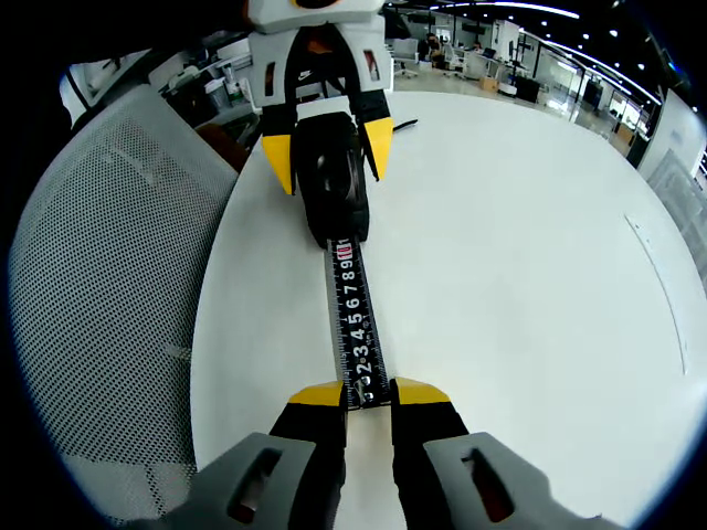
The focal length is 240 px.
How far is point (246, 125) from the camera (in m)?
1.197
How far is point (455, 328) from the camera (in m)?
0.140
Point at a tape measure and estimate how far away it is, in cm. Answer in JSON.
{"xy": [361, 364], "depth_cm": 11.9}
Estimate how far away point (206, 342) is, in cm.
14.4
